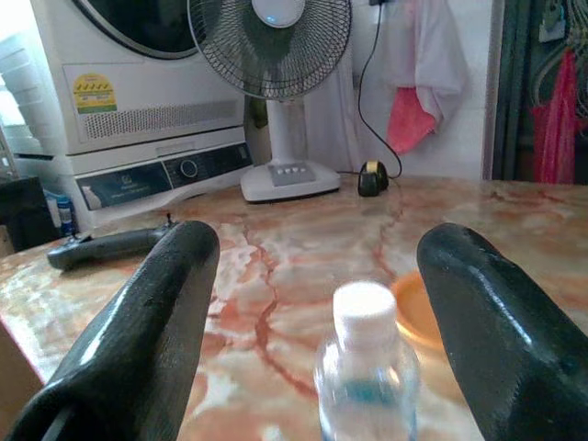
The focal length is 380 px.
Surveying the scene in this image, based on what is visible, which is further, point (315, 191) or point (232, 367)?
point (315, 191)

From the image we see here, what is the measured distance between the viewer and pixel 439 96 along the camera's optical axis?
2.957 ft

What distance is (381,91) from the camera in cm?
100.1

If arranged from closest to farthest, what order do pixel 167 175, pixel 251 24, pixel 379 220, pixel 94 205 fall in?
pixel 379 220
pixel 251 24
pixel 94 205
pixel 167 175

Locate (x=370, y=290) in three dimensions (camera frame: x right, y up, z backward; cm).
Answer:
(3.6, -3.5, -18.0)

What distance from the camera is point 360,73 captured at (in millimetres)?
1024

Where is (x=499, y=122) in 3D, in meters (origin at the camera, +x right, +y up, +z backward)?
(0.518, 0.243, -0.941)

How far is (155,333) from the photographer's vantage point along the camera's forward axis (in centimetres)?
6.2

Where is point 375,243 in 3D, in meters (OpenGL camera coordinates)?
(0.121, -0.039, -0.572)

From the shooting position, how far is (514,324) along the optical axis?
2.46 inches

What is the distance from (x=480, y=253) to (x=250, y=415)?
0.26m

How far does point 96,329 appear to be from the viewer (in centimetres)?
6.1

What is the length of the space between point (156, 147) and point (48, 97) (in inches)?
10.70

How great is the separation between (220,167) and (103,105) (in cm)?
38.3

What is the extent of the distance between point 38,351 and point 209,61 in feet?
2.03

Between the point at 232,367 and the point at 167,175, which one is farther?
the point at 167,175

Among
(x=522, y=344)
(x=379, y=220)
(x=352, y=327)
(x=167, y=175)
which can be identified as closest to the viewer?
(x=522, y=344)

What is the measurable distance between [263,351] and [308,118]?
88.4cm

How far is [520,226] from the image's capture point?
1.878 ft

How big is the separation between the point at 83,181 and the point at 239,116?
54.2cm

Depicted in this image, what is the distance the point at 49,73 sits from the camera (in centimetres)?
79.5

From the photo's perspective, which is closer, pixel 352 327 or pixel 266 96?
pixel 352 327

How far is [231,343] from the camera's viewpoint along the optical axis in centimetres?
37.5
